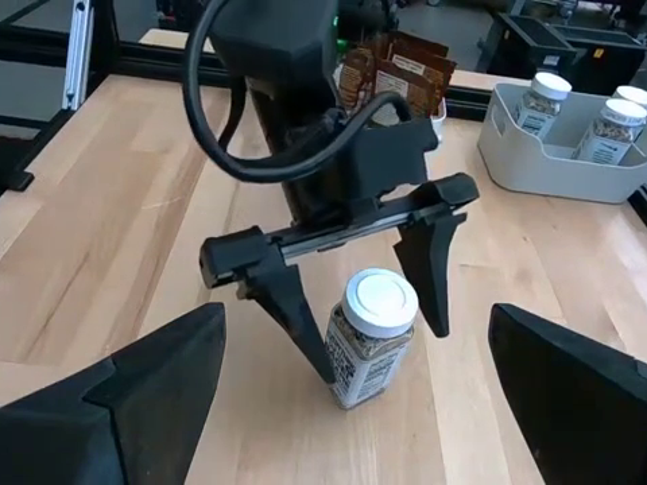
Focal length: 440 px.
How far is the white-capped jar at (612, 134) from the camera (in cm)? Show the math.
Real size ≈ 4.9 cm
Endpoints: (593, 122), (629, 146)
Size in the image = √((629 − 593)² + (146 − 122)²) = 43 px
Depth = focal length × real size / size in the image = 440 × 4.9 / 43 = 50.1 cm
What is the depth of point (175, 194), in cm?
46.6
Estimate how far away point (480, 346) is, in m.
0.37
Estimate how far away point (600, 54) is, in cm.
209.7
